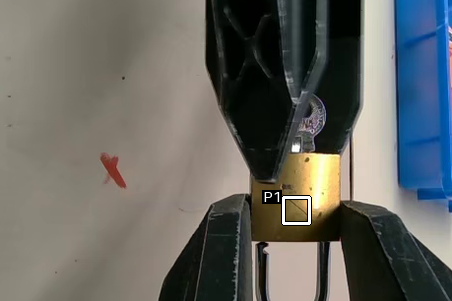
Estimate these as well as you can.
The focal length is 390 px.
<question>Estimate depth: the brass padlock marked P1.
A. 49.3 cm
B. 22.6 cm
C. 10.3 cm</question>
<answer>C. 10.3 cm</answer>
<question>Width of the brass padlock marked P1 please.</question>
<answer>2.4 cm</answer>
